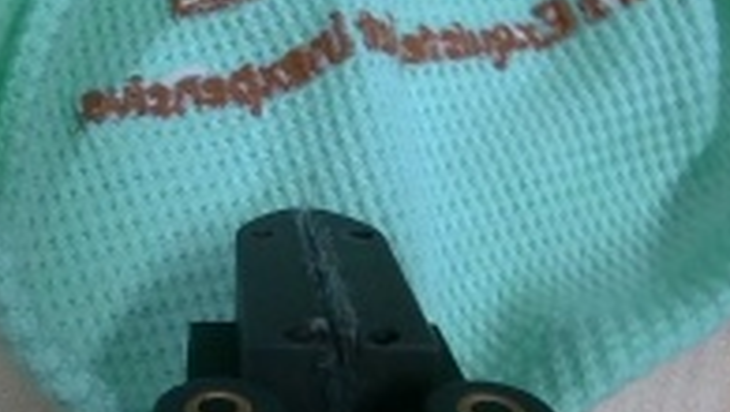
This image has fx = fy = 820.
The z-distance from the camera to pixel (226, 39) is 4.1 in.
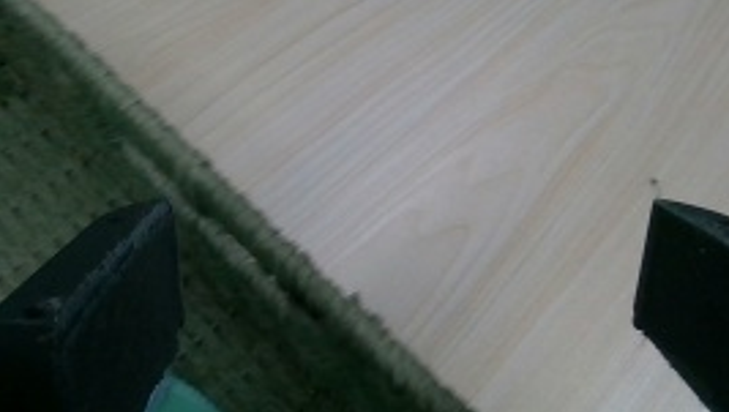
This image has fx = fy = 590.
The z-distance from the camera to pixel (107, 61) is 11.9 in.
